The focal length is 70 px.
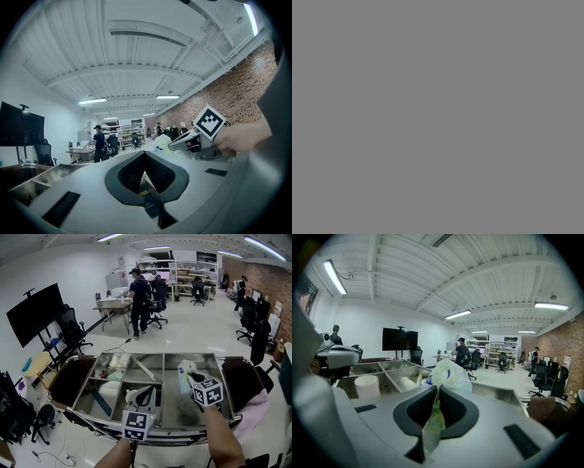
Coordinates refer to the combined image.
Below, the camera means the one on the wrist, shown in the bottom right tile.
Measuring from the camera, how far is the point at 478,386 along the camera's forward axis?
0.842 ft

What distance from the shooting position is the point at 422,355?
3.237 metres

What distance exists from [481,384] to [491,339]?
16.784ft

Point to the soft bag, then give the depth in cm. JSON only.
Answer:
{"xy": [448, 373], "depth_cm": 11.0}

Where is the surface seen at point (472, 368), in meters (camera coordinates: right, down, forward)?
(1.267, 0.625, 2.344)

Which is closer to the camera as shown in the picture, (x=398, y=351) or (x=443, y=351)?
(x=398, y=351)

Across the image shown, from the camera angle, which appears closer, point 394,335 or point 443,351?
point 394,335

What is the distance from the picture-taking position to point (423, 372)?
0.469 m

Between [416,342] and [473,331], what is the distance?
3.973 metres

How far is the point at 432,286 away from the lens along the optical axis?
1.585 m

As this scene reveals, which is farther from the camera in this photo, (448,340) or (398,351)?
(448,340)

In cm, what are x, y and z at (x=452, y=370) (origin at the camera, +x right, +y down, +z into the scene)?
(2.3, 3.3, 11.1)

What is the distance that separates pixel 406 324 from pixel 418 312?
84.4 centimetres

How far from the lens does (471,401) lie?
0.060 metres

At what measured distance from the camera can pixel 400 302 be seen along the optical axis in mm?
2347

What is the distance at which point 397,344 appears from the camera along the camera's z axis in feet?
7.172

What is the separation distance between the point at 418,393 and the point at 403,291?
2.861m

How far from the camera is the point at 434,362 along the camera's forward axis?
12.132ft
